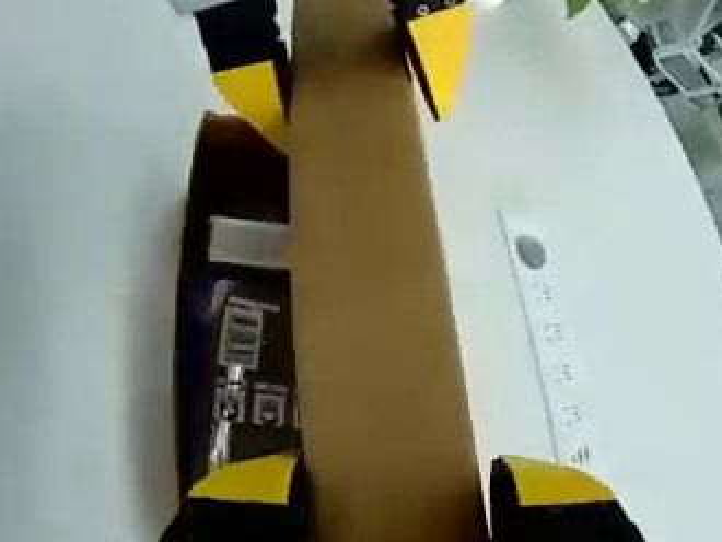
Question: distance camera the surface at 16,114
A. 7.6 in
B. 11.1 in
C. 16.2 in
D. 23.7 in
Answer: B

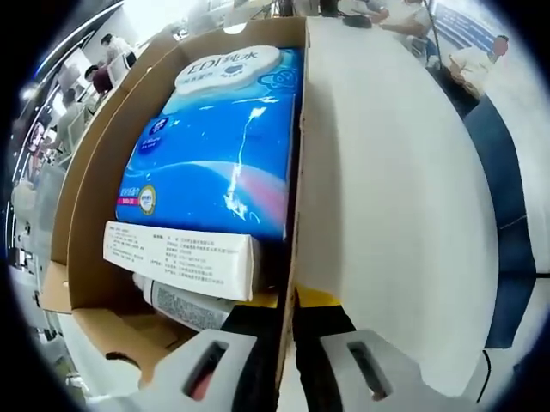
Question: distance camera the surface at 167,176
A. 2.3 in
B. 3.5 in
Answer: B

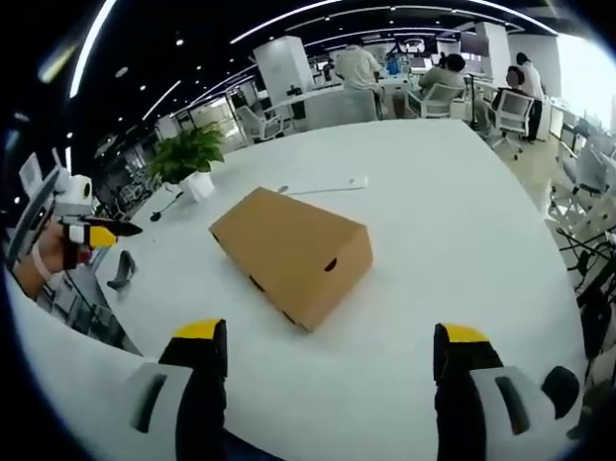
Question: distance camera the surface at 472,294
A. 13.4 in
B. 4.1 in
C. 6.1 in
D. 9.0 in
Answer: D

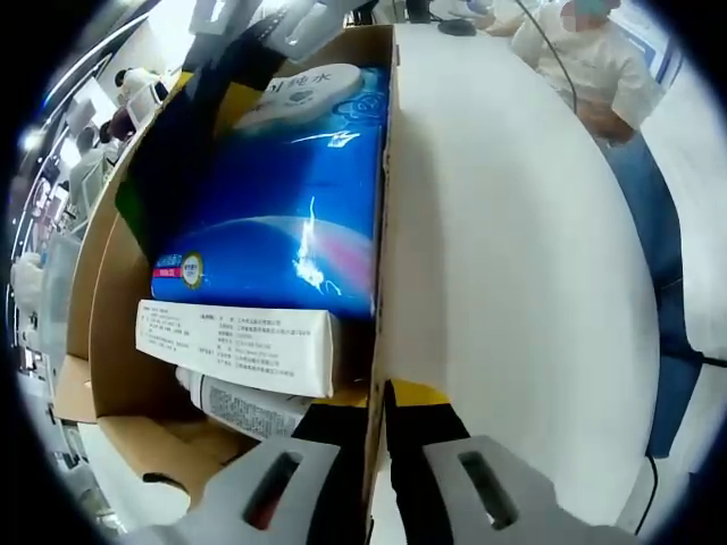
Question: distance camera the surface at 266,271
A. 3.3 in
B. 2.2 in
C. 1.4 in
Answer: A

